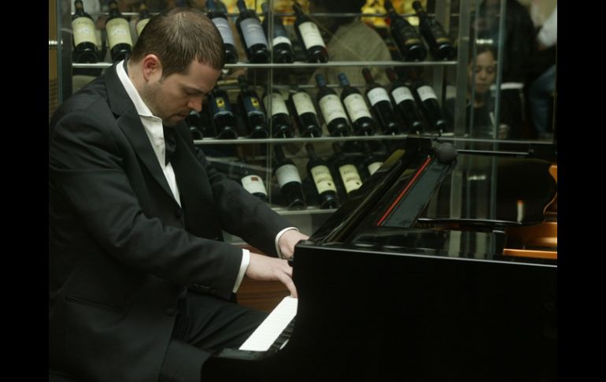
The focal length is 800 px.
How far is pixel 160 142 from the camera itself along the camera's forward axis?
6.89ft

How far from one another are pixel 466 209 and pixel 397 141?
79.8 inches

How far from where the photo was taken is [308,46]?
3771 millimetres

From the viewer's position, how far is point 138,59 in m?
2.06

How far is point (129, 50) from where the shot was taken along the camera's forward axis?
343 centimetres

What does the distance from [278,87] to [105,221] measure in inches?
87.3

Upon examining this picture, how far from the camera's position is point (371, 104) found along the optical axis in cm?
396

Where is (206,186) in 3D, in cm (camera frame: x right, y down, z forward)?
(-27, -1, 224)

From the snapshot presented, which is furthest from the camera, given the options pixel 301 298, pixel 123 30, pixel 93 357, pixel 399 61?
pixel 399 61

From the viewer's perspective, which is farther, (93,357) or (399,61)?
(399,61)

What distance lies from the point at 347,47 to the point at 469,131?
768 millimetres

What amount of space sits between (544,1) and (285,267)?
12.0ft

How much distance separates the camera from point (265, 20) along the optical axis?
3775 millimetres

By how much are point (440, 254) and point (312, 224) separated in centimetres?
254

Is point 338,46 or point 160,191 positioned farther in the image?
point 338,46

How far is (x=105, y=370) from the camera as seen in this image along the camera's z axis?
1.89 m

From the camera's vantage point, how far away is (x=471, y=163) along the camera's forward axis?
2506 mm

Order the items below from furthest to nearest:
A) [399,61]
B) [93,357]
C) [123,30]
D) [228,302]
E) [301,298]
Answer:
1. [399,61]
2. [123,30]
3. [228,302]
4. [93,357]
5. [301,298]

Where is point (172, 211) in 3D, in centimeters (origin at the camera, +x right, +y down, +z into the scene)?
(-33, 5, 206)

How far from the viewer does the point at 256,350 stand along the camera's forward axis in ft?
5.13

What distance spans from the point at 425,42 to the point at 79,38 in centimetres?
172

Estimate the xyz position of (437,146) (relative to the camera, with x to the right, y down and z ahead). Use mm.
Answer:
(417, -136, 2479)
